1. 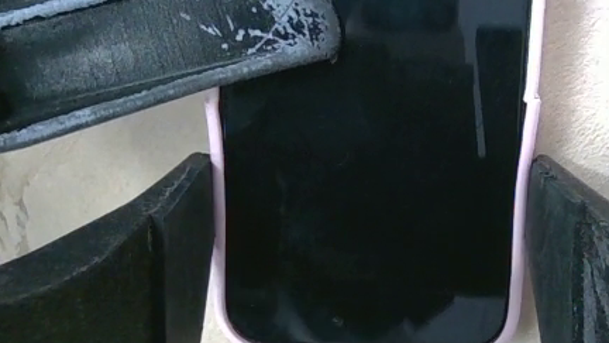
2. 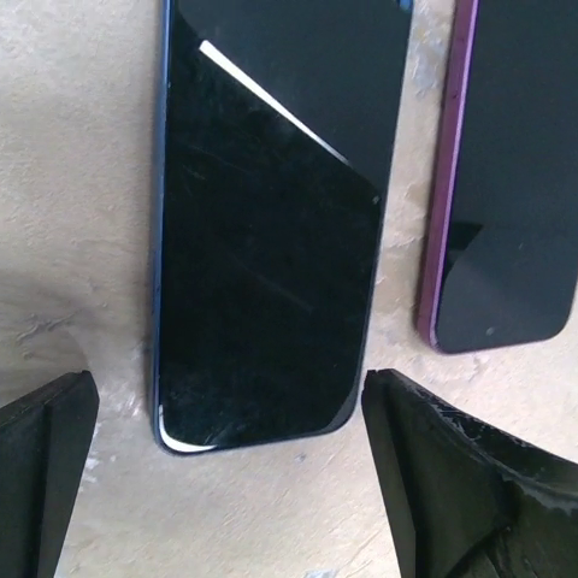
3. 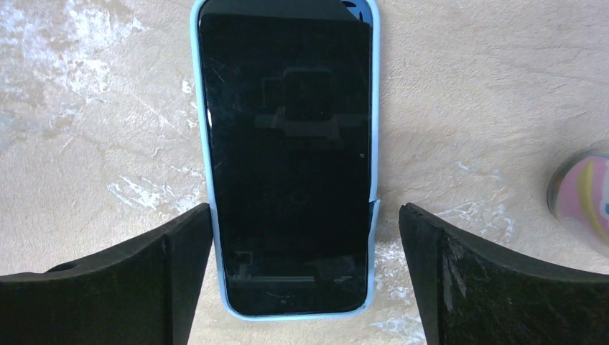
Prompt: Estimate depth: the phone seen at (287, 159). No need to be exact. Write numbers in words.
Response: Fourteen centimetres

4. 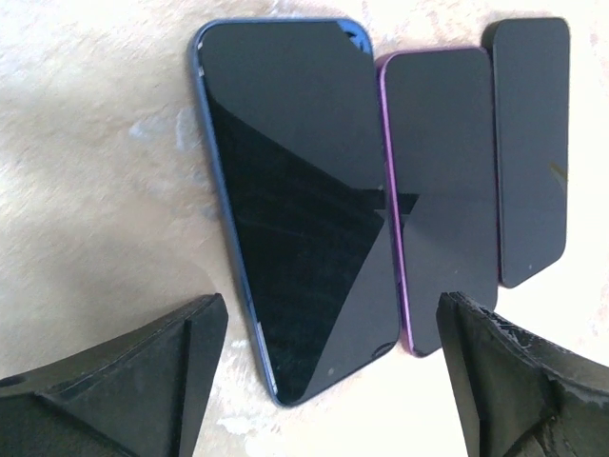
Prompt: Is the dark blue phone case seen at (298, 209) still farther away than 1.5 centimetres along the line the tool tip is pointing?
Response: Yes

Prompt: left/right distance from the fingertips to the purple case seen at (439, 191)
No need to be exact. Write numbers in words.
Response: Right five centimetres

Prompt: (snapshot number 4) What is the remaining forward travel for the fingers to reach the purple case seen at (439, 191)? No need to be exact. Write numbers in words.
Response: Six centimetres

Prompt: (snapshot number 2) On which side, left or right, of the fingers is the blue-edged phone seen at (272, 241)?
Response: Right

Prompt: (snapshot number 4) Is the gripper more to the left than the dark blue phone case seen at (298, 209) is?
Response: No

